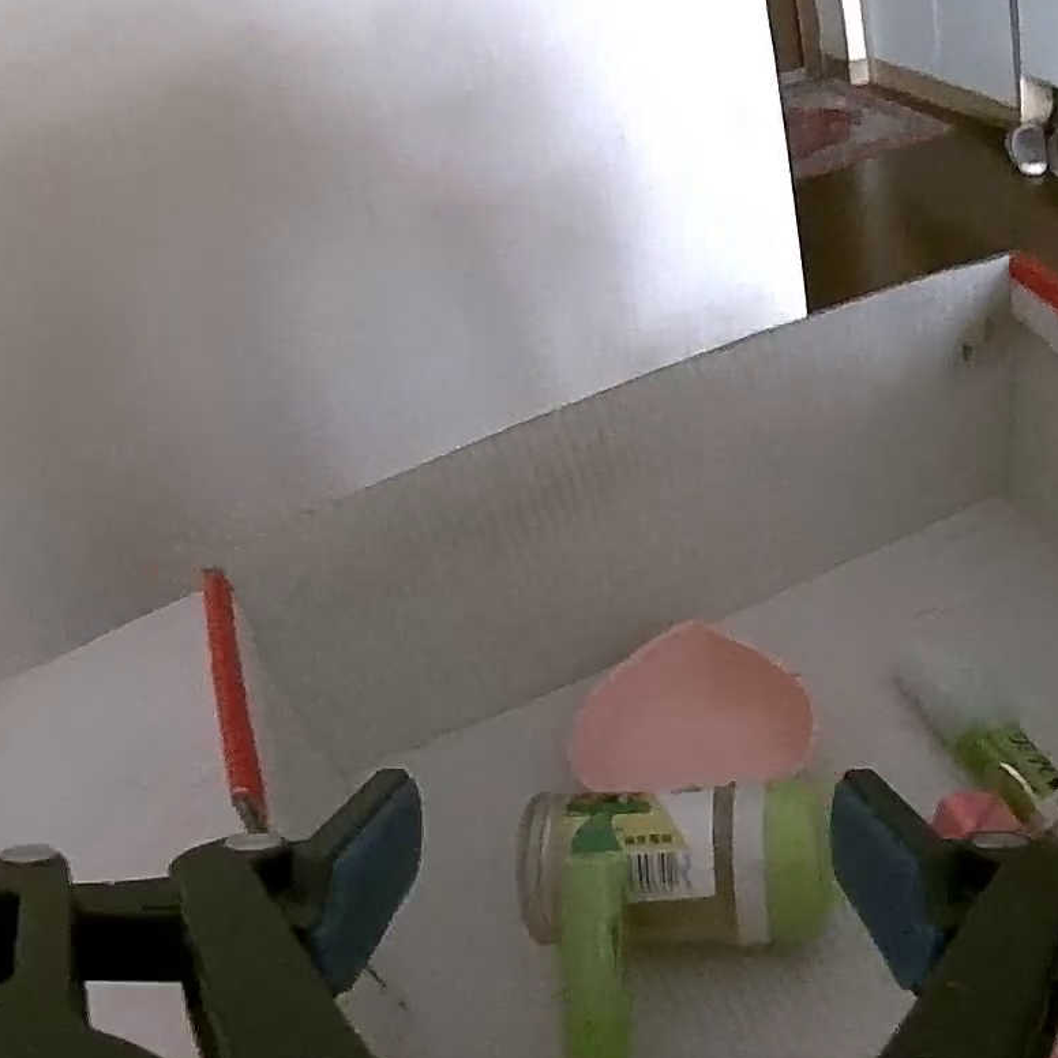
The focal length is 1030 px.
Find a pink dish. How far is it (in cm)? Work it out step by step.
Location: (694, 711)
Endpoints: (578, 713), (808, 695)
Size in the image = √((808 − 578)² + (713 − 695)²) = 231 px
Actual size ≈ 6.9 cm
Depth = focal length × actual size / size in the image = 1030 × 6.9 / 231 = 30.8 cm
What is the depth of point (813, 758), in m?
0.31
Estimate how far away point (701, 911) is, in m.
0.25
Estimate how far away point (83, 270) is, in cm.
88.4
